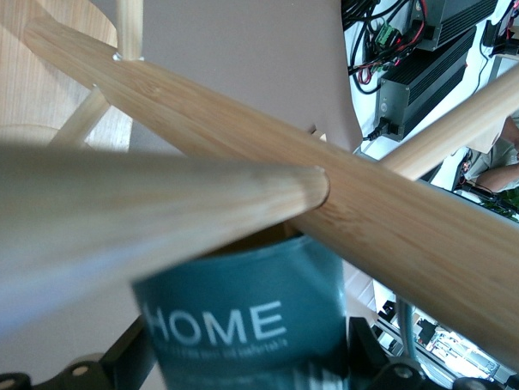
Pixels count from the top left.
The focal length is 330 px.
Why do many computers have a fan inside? The fan moves air to carry heat away from the parts so they don't overheat.
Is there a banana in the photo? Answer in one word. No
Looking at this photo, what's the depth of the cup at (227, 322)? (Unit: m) 0.096
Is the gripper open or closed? Open, jaws spread apart
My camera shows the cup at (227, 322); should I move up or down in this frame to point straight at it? up
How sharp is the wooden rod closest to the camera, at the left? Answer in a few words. Blurry and out of focus
